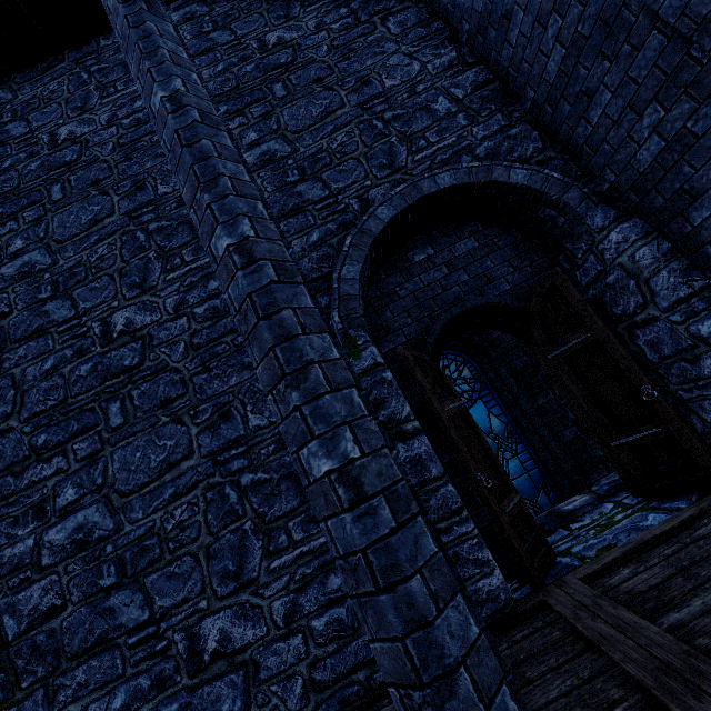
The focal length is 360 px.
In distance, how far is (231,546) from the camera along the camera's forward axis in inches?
134

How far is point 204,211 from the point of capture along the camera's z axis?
2377mm

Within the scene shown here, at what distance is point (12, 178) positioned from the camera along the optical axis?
5.20 meters

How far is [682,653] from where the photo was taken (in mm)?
1867

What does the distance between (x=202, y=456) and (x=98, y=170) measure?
14.6 ft

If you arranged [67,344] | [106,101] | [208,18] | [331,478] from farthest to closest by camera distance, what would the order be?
[208,18], [106,101], [67,344], [331,478]

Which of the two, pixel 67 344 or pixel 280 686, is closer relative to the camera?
pixel 280 686

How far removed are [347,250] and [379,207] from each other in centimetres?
70

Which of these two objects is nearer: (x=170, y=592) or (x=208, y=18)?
(x=170, y=592)

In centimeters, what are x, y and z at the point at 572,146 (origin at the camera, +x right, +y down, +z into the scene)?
(259, -250, 424)

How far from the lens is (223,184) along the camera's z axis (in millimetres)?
2369

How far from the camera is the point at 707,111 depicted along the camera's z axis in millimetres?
2941

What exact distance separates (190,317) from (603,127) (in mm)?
5020

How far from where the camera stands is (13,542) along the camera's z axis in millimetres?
3619

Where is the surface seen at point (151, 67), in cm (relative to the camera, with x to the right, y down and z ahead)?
(-161, -227, 280)

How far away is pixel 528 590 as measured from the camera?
11.0 feet

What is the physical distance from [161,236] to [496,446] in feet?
20.1

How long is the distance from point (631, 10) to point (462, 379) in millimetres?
4986

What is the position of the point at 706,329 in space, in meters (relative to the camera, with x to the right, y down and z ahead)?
(3.35, -0.25, 3.40)

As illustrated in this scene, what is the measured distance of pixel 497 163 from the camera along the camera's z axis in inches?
170

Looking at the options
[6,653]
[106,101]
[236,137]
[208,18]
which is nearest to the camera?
[6,653]

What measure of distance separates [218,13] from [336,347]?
7.03 metres

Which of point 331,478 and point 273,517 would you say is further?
point 273,517
